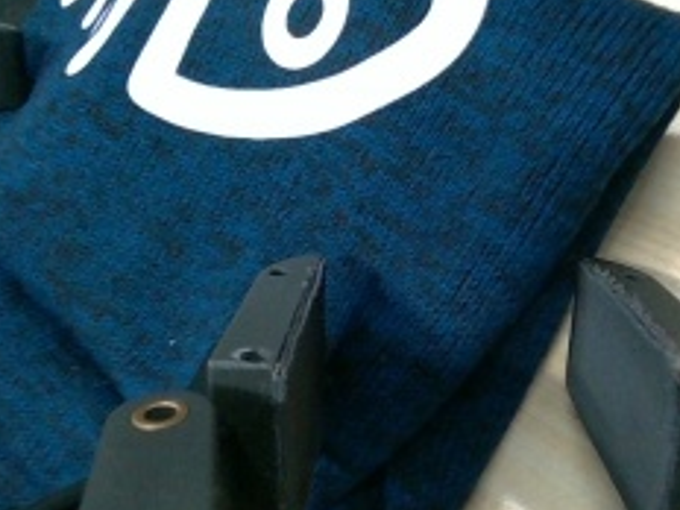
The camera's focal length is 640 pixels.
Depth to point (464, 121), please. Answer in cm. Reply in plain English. Point (464, 121) has a depth from the camera of 11.7 cm.
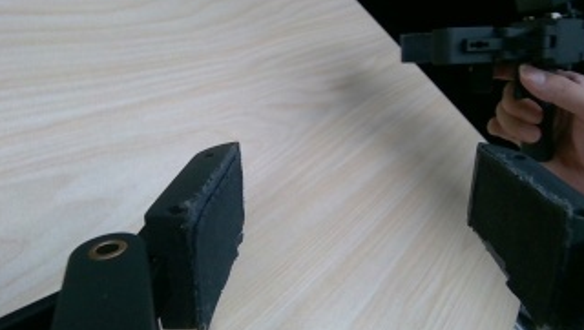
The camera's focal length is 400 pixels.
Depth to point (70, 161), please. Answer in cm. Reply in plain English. Point (70, 161) has a depth from the camera of 20.7 cm.
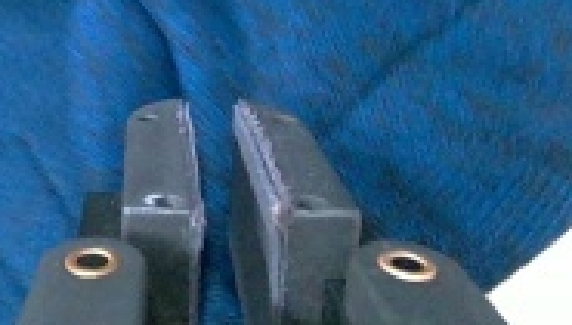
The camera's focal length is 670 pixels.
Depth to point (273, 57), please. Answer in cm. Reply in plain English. Point (273, 57) has a depth from the camera of 12.9 cm.
